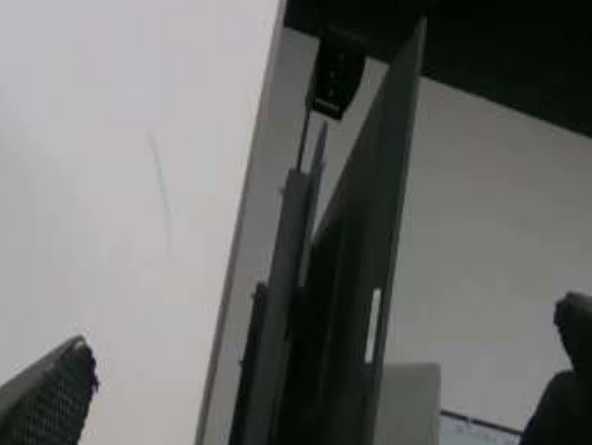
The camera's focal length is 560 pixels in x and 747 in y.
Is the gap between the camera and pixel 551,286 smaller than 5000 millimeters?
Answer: yes
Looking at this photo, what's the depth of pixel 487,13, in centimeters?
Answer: 300.0 centimeters
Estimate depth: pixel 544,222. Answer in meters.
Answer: 3.106 meters
